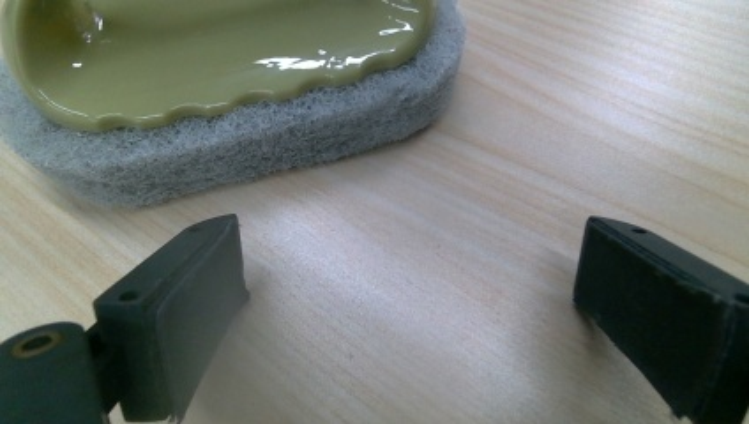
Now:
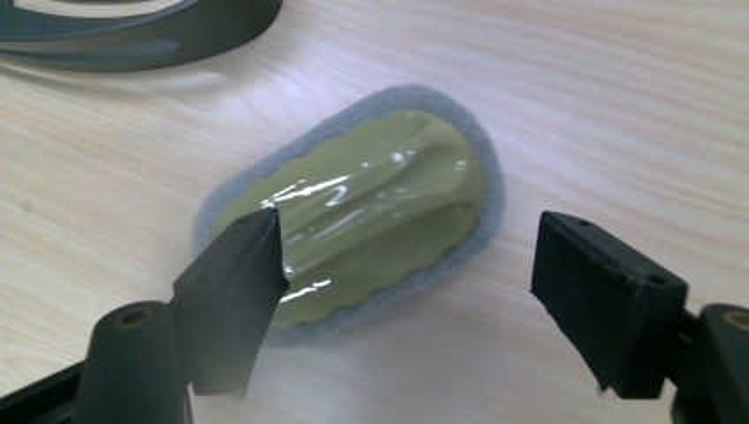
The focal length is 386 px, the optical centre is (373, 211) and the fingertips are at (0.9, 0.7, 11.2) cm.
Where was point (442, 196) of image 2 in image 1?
out of view
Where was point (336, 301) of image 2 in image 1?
[182, 97]
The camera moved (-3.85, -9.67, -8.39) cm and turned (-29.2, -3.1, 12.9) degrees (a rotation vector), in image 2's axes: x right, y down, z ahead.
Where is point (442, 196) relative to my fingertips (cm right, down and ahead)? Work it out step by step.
In image 1: out of view, so can't triangulate
Depth by eye ≈ 14.5 cm
Right of the camera = (x − centre x) × depth / focal length = (442 − 373) × 14.5 / 386 = 2.6 cm
Down from the camera = (y − centre y) × depth / focal length = (196 − 211) × 14.5 / 386 = -0.6 cm
From the fingertips = (right, down, depth) − fingertips = (2.6, -0.6, 14.5) − (0.9, 0.7, 11.2) = (1.7, -1.3, 3.3) cm
Would the fingertips close on that exact spot? no
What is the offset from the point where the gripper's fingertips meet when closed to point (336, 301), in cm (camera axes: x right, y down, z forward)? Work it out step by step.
In image 1: (182, 97)
Lens distortion: small
With the camera's turn undone = (182, 97) rotated by (29.2, 3.1, -12.9) degrees = (101, -105)
Parallax in y = -105 − 301 = -406 px
Pixels from centre = -105 − 211 = -316 px
Depth = (focal length × move down − pixels from centre × move ahead) / parallax = (386 × (-9.67) − (-316) × (-8.39)) / (-406) = (-3732.62 − 2651.24) / (-406) = -6383.86 / (-406) = 15.7 cm
Right of the camera = (x − centre x) × depth / focal length = (336 − 373) × 15.7 / 386 = -1.5 cm
Down from the camera = (y − centre y) × depth / focal length = (301 − 211) × 15.7 / 386 = 3.7 cm
From the fingertips = (right, down, depth) − fingertips = (-1.5, 3.7, 15.7) − (0.9, 0.7, 11.2) = (-2.4, 3.0, 4.5) cm
Would the fingertips close on that exact spot? no
